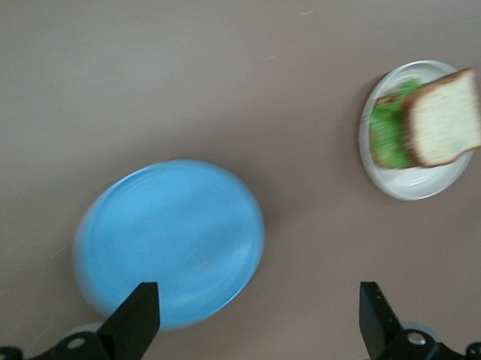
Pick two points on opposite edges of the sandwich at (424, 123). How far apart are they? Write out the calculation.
Actual size ≈ 12.3 cm
Edges: (416, 79), (432, 166)
Size in the image = sqrt((432 - 416)^2 + (166 - 79)^2) = 88 px
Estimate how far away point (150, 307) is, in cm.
14.1
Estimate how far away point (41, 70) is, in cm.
34.3
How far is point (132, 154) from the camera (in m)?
0.383
